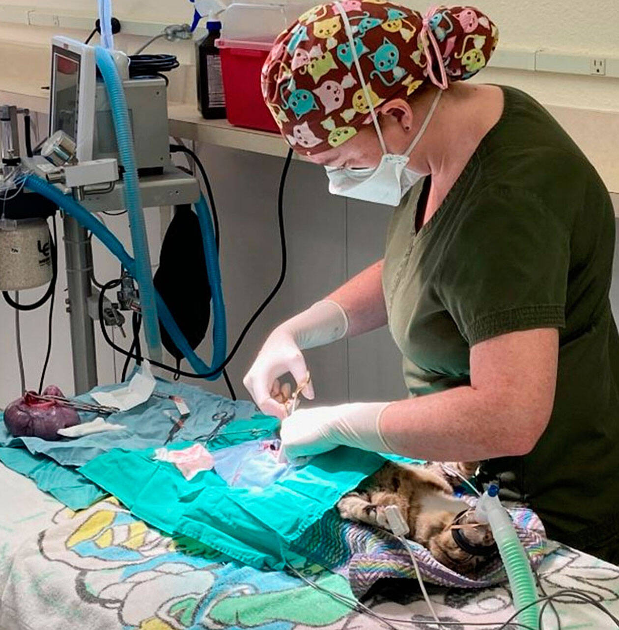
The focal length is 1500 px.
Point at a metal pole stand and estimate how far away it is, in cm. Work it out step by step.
Position in the image: (80, 305)
Edge pixels: (71, 217), (85, 390)
Size in pixels = sqrt((85 - 71)**2 + (390 - 217)**2) = 174 px
Physical size ~ 33.4 cm
Distance = focal length * physical size / size in pixels = 1500 * 33.4 / 174 = 287.9 cm
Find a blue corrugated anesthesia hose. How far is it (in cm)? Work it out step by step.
Position in the image: (132, 199)
Edge pixels: (104, 48), (157, 358)
Size in pixels = sqrt((157 - 104)**2 + (358 - 48)**2) = 314 px
Physical size ~ 56.4 cm
Distance = focal length * physical size / size in pixels = 1500 * 56.4 / 314 = 269.4 cm
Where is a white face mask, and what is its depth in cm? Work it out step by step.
Position in the image: (389, 165)
Edge pixels: (338, 2), (379, 203)
Size in pixels = sqrt((379 - 338)**2 + (203 - 2)**2) = 205 px
Physical size ~ 29.0 cm
Distance = focal length * physical size / size in pixels = 1500 * 29.0 / 205 = 212.2 cm
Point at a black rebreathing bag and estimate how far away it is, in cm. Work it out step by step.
Position in the image: (184, 279)
Edge pixels: (179, 363), (182, 205)
Size in pixels = sqrt((182 - 179)**2 + (363 - 205)**2) = 158 px
Physical size ~ 31.2 cm
Distance = focal length * physical size / size in pixels = 1500 * 31.2 / 158 = 296.2 cm
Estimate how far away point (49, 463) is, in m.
2.302
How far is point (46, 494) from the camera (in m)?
2.231
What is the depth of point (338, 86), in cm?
198.7
